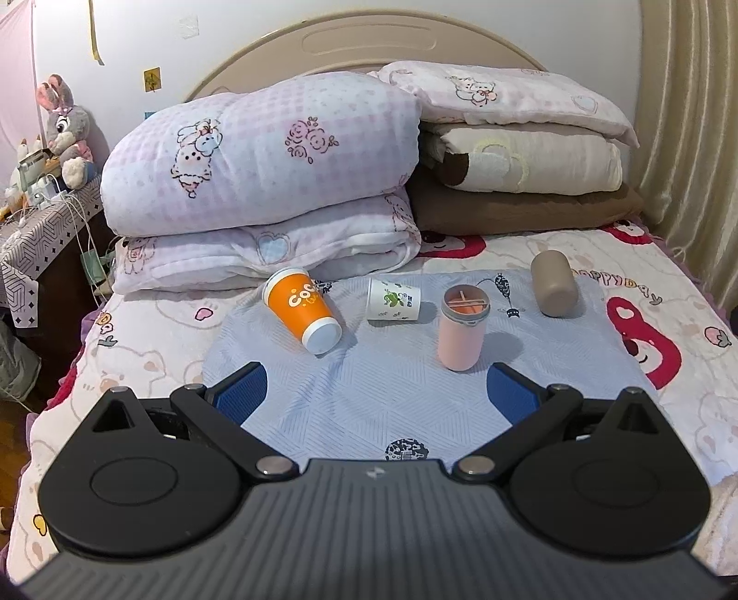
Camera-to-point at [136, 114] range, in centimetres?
95.5
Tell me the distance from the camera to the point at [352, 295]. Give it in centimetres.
60.7
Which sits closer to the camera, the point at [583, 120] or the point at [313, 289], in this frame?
point at [313, 289]
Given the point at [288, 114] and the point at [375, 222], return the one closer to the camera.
point at [288, 114]
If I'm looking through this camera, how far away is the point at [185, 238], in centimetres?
58.7
